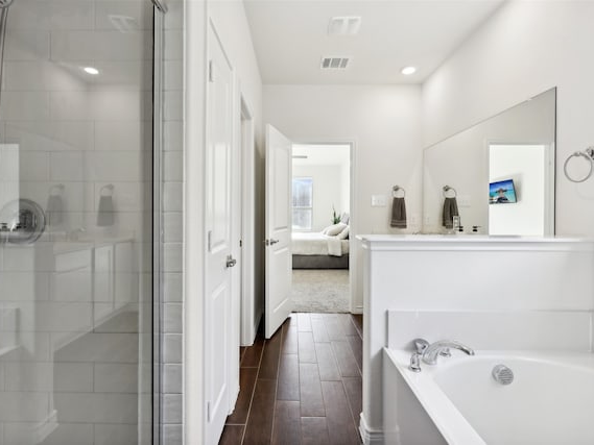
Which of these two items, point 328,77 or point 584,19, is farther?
point 328,77

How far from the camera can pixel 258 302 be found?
11.8 feet

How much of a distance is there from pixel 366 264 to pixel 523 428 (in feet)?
2.91

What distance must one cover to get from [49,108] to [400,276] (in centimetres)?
146

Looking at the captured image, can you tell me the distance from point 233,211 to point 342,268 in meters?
4.68

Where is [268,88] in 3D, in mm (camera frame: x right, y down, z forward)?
(-330, -1563, 3972)

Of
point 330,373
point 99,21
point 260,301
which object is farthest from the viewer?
point 260,301

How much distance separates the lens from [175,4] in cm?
125

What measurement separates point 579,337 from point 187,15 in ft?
7.19

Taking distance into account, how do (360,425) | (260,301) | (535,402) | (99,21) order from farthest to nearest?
1. (260,301)
2. (360,425)
3. (535,402)
4. (99,21)

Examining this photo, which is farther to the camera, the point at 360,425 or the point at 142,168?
the point at 360,425

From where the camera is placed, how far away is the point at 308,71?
3.63 meters

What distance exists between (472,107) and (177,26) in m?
2.62

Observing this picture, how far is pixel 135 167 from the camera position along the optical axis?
114 centimetres

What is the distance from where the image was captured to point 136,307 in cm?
117

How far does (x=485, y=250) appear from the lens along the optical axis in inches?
64.5

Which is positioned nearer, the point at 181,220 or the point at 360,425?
the point at 181,220

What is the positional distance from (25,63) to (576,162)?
2330 mm

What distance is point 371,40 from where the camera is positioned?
3030 millimetres

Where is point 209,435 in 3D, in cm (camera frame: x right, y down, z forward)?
(-38, 92, 147)

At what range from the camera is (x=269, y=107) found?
3.98m

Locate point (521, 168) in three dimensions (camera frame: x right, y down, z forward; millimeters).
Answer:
(1460, -354, 2279)

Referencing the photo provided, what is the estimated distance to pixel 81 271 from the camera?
884mm
